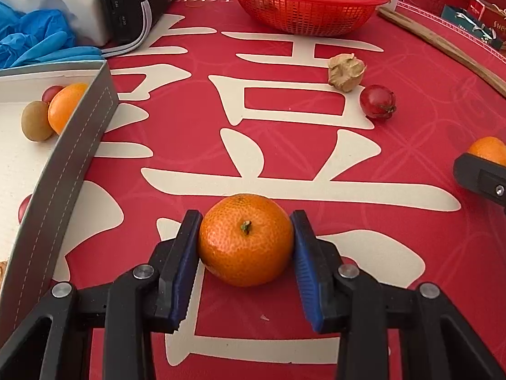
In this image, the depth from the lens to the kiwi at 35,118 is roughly 142 millimetres.
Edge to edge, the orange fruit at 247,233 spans 36 millimetres.
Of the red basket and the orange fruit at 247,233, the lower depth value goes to the orange fruit.
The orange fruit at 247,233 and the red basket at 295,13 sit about 186 millimetres from each other.
